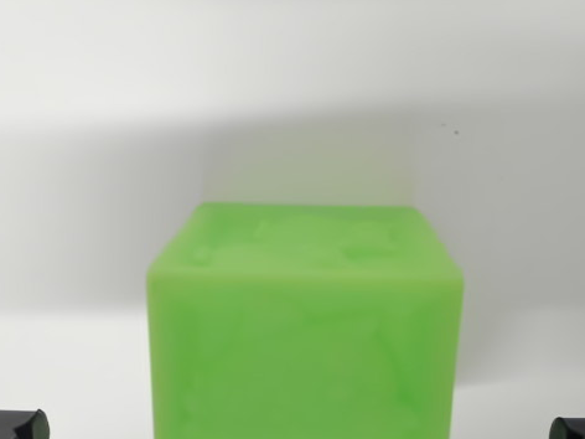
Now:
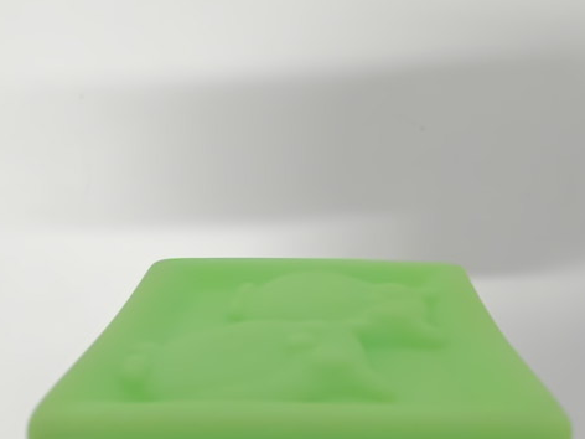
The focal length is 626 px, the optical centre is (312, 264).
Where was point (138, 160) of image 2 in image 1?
[66, 176]
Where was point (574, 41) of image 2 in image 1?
out of view
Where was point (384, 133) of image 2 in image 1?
[406, 139]
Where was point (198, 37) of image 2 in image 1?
[146, 4]
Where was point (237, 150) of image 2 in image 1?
[203, 162]
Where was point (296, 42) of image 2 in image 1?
[284, 12]
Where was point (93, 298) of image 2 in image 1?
[12, 359]
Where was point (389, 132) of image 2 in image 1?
[413, 137]
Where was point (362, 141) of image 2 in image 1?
[375, 151]
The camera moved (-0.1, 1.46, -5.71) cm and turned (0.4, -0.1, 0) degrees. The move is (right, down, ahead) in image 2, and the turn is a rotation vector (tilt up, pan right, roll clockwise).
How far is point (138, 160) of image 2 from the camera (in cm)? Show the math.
In image 1: (66, 176)
Lens distortion: small
With the camera's turn undone = (66, 176) rotated by (-0.4, 0.1, 0) degrees = (67, 181)
Shift in x = 67 - 138 = -71 px
Pixels from centre = 67 - 312 = -245 px
Depth = (focal length * move right - pixels from centre * move ahead) / shift = (626 * (-0.1) - (-245) * (-5.71)) / (-71) = (-62.6 - 1398.95) / (-71) = -1461.55 / (-71) = 20.6 cm
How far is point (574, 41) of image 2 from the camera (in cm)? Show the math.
In image 1: out of view, so can't triangulate
Estimated depth: about 19.8 cm
